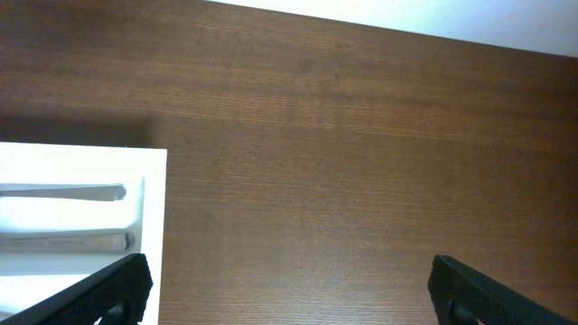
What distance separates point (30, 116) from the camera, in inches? Roughly 12.2 in from the viewpoint.
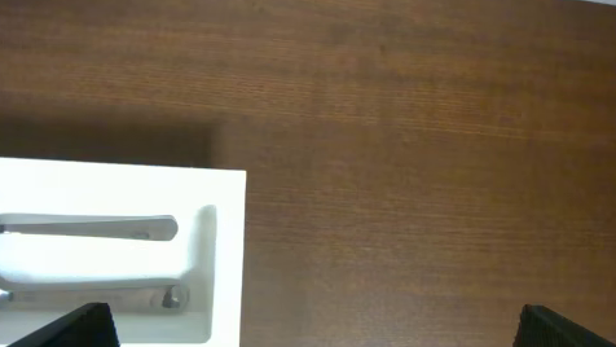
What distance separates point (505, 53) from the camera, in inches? Roughly 15.4 in from the viewpoint.
